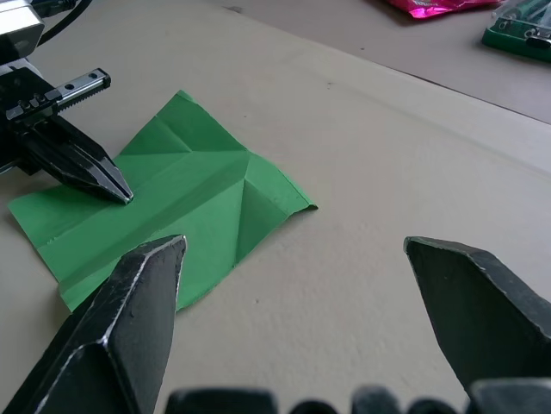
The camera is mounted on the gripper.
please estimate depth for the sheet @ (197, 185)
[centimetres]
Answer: 22.7
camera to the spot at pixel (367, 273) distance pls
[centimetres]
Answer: 17.3
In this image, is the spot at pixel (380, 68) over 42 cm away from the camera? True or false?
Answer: false
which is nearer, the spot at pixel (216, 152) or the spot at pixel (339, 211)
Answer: spot at pixel (339, 211)
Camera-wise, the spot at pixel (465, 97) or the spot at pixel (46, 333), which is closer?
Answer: spot at pixel (46, 333)
